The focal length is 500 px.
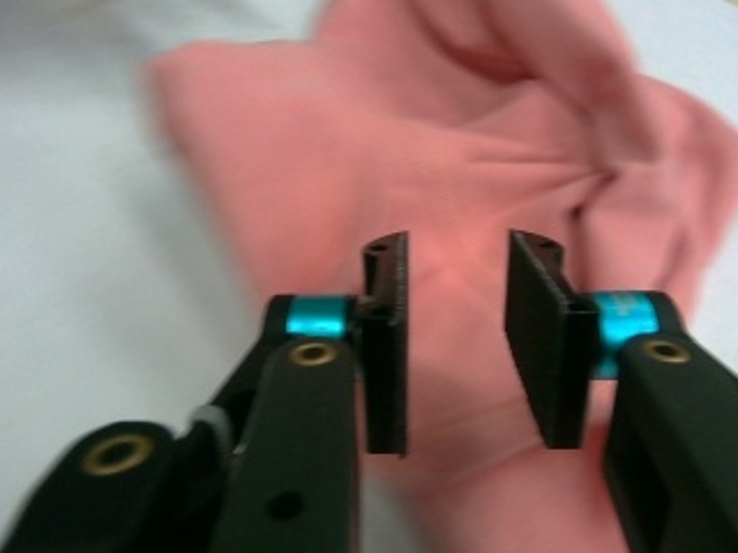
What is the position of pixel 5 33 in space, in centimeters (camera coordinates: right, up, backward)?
(-17.3, 11.6, -25.3)

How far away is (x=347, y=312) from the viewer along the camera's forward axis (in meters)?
0.083

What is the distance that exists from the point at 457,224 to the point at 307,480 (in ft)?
0.451

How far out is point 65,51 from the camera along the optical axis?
0.810ft

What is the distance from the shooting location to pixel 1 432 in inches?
5.61

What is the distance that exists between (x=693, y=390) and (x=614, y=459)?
0.059 ft

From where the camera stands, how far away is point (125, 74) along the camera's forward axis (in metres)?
0.239

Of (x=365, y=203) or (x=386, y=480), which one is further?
(x=365, y=203)

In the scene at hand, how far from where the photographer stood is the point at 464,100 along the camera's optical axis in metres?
0.230

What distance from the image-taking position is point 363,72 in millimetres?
239

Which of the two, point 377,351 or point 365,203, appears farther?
point 365,203

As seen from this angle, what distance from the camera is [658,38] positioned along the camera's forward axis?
0.296m

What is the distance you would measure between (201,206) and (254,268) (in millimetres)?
50

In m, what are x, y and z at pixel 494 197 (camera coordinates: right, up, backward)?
(0.047, 0.029, -0.182)

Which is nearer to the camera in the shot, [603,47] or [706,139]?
[603,47]

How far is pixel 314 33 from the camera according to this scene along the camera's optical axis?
263 mm
